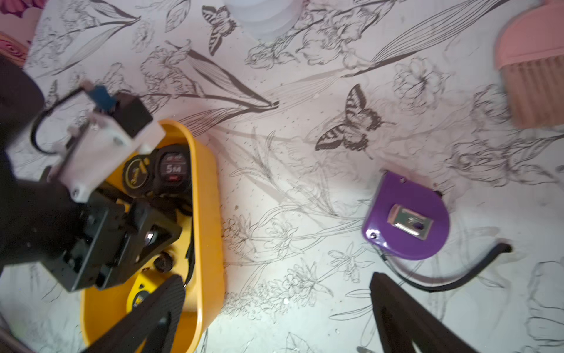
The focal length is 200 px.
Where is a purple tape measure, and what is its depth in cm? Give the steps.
Location: (408, 222)
Edges: (396, 255), (422, 186)
Apparent span = √((422 - 396)² + (255 - 186)²) = 74 px
Actual span ≈ 6.5 cm
Depth = focal length · actual span / apparent span = 200 · 6.5 / 74 = 17.6 cm
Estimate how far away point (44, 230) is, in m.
0.127
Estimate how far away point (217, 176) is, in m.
0.281
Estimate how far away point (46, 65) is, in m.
0.446
